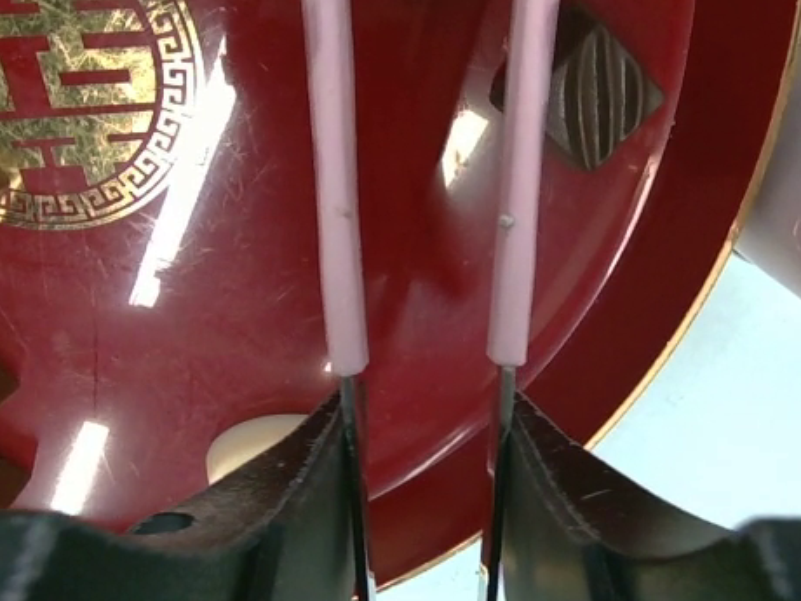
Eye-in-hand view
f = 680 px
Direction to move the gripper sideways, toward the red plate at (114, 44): left.
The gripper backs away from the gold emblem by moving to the right.
